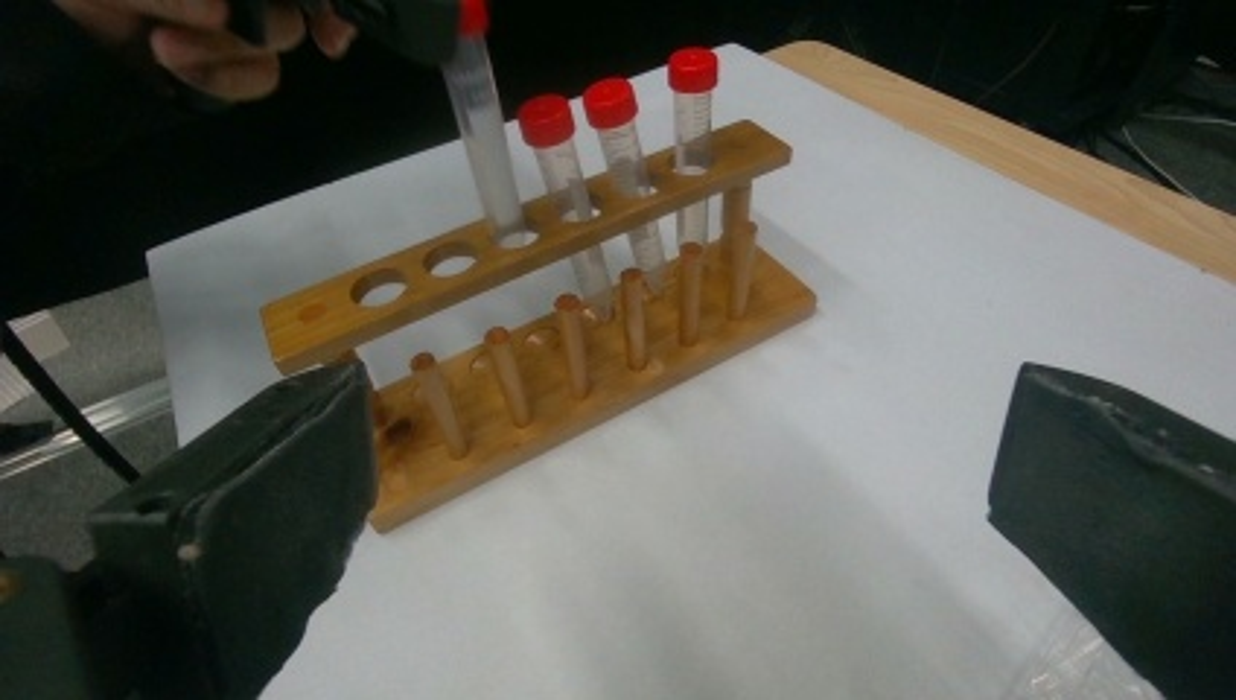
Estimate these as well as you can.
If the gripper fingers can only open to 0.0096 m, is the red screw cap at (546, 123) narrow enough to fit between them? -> no
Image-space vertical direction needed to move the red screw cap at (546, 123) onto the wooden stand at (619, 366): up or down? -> down
